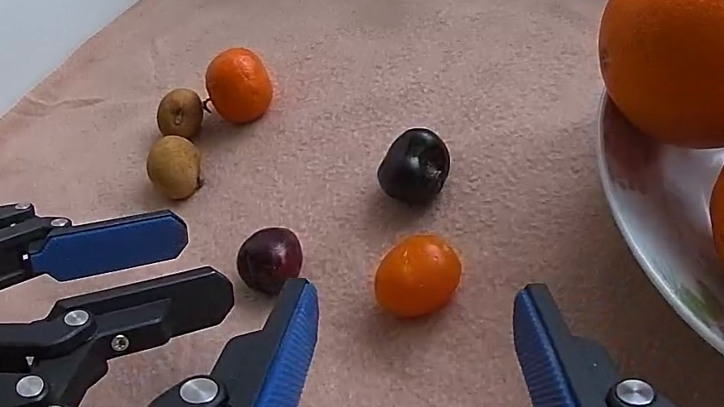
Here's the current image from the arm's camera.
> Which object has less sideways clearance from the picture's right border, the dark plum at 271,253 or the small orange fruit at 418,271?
the small orange fruit
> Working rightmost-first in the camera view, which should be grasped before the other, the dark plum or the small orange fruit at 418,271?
the small orange fruit
